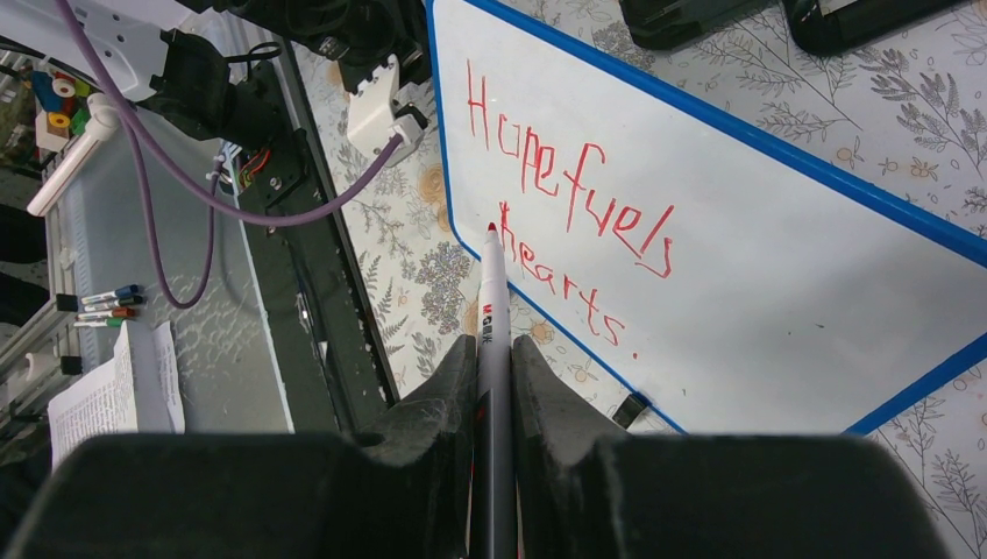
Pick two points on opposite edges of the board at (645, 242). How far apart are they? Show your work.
Actual span ≈ 30.1 cm
Edges: (441, 142), (937, 387)
Apparent span = √((937 - 441)² + (387 - 142)²) = 553 px
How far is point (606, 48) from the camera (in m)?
0.424
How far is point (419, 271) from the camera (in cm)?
47.9
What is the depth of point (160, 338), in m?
0.652
